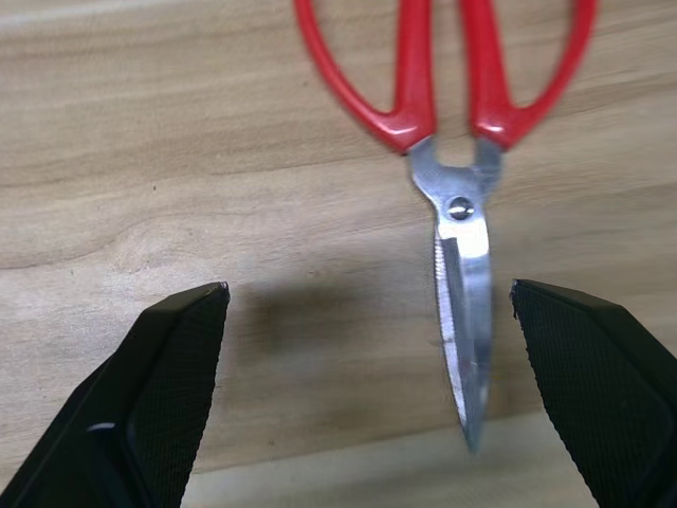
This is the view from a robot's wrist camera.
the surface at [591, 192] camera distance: 0.123m
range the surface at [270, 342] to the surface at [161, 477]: 0.055m
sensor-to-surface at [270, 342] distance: 0.119m
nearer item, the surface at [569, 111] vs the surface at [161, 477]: the surface at [161, 477]
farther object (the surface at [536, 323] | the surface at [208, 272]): the surface at [208, 272]
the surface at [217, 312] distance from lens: 0.094m
